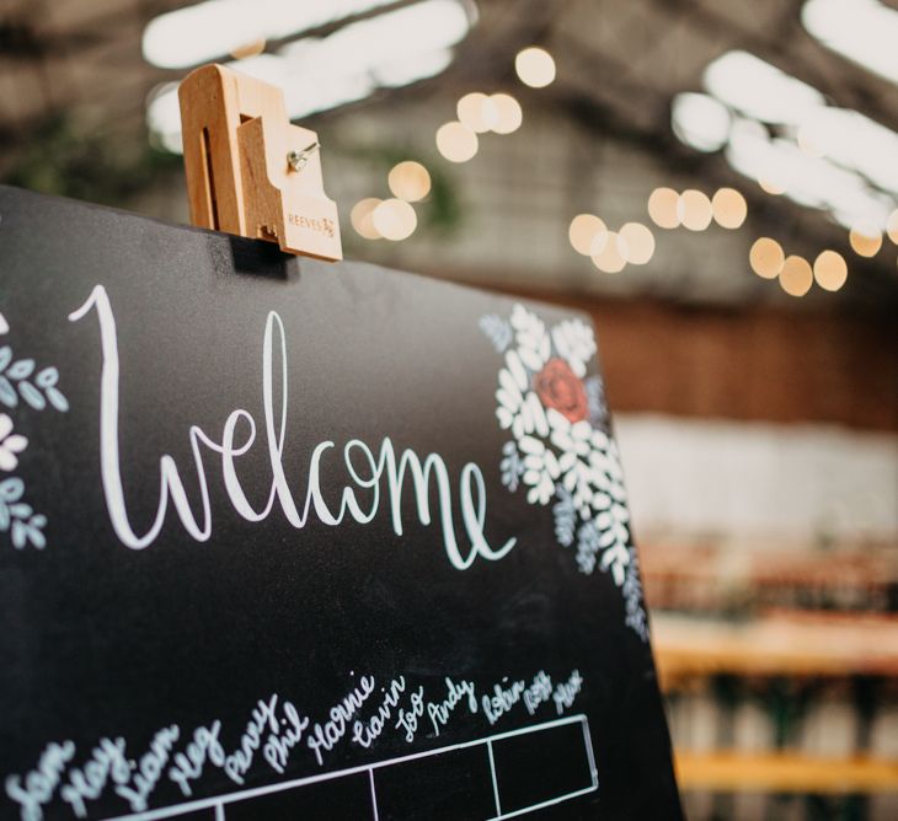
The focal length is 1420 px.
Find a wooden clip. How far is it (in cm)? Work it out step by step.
Pixel: (252, 164)
Edge pixels: (191, 73), (319, 257)
Apparent size = √((319 − 191)² + (257 − 73)²) = 224 px
Actual size ≈ 11.0 cm
Depth = focal length × actual size ÷ apparent size = 1420 × 11.0 ÷ 224 = 69.7 cm
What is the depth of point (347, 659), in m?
0.668
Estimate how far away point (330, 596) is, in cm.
66.9
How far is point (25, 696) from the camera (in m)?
0.572
